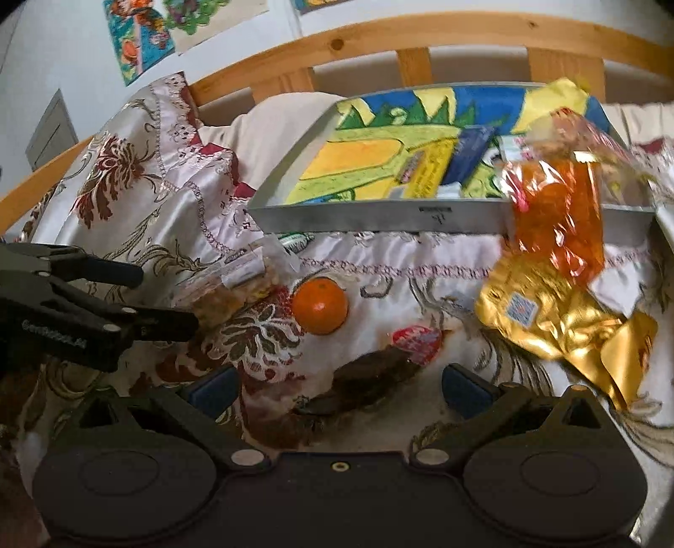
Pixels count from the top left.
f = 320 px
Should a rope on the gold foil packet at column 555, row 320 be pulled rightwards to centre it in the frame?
No
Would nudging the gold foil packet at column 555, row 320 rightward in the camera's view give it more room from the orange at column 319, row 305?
Yes
